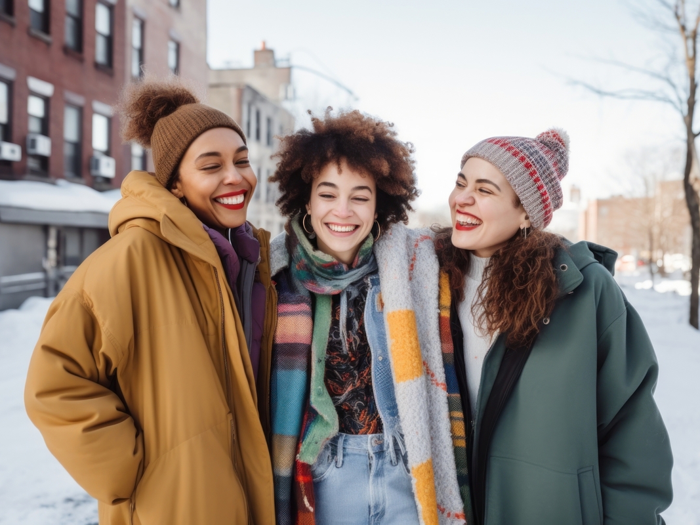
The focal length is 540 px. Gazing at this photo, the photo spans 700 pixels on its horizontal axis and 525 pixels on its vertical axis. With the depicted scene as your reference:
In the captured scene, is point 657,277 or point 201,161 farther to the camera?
point 657,277

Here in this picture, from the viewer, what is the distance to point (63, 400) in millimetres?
1643

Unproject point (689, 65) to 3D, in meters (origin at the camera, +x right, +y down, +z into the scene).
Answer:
(6.52, -3.77, 10.43)

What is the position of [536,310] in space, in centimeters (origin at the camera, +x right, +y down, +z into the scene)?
(75, 19, 218)

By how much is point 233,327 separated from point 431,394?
0.92 meters

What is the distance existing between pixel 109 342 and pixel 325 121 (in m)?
1.47

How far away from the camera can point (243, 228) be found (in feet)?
8.28

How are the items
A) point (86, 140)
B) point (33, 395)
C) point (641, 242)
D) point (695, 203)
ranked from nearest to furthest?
point (33, 395) < point (695, 203) < point (86, 140) < point (641, 242)

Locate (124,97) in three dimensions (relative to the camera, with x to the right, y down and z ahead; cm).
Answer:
(-103, -75, 246)

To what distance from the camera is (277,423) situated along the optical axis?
2259 mm

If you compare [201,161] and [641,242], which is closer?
[201,161]

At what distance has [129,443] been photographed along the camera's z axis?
5.66ft

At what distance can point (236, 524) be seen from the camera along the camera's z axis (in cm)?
190

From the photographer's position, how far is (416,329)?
235 cm

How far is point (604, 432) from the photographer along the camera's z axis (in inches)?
86.2

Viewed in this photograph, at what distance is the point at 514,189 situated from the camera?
7.78 feet

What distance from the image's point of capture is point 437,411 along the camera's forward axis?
231 centimetres

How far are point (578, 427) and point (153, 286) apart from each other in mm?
1665

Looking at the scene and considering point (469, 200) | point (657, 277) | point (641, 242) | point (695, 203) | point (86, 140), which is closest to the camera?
point (469, 200)

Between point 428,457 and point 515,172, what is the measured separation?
126cm

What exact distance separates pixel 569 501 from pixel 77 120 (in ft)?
47.5

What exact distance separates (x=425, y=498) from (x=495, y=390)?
517 mm

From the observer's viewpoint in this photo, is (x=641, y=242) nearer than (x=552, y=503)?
No
